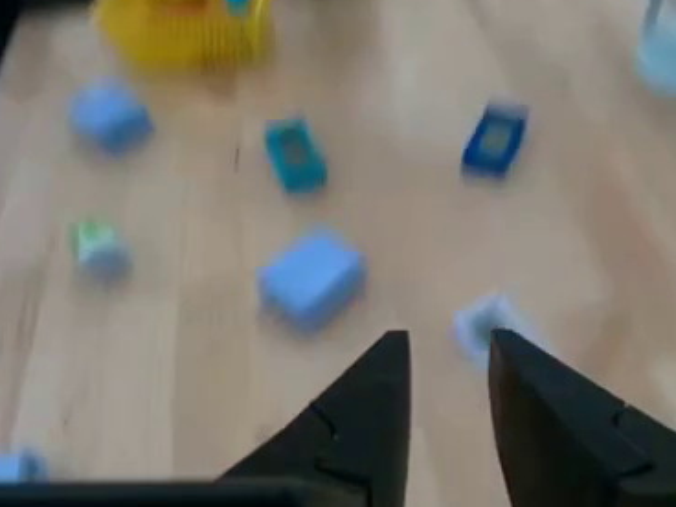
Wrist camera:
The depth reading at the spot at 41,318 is forty-two centimetres.
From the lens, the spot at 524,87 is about fifty-one centimetres away.
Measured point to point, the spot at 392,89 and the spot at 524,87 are twelve centimetres apart.
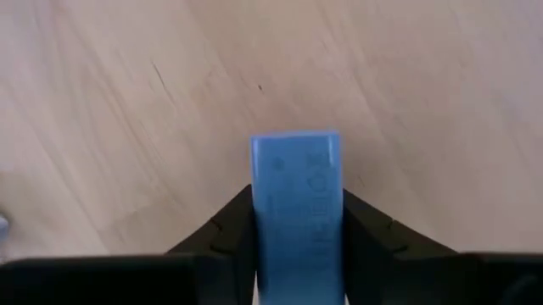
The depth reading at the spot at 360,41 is eleven centimetres.
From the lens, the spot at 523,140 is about eleven centimetres away.
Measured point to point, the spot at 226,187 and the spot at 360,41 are eight centimetres apart.
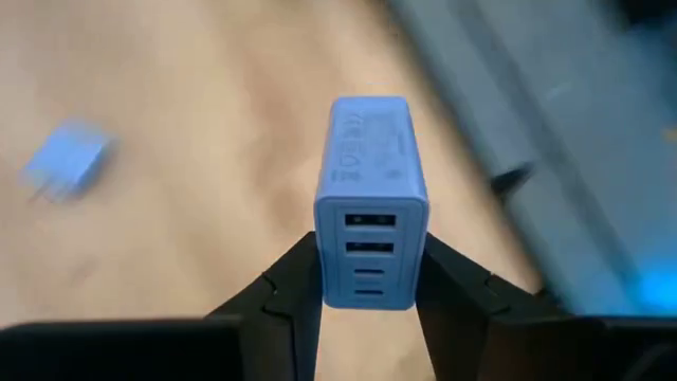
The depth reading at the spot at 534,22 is sixty-eight centimetres.
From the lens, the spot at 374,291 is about ten centimetres away.
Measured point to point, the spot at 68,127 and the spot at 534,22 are eighty centimetres apart.
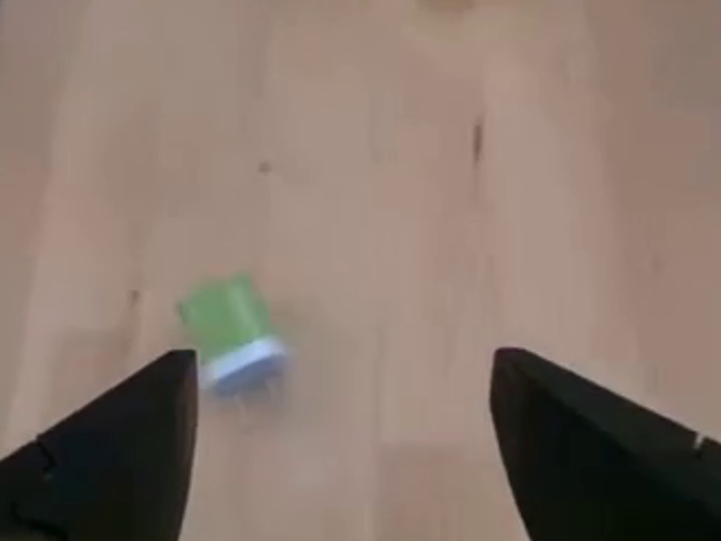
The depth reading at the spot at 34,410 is twenty-six centimetres.
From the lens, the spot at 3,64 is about thirty-two centimetres away.
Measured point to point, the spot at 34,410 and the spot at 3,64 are seventeen centimetres apart.
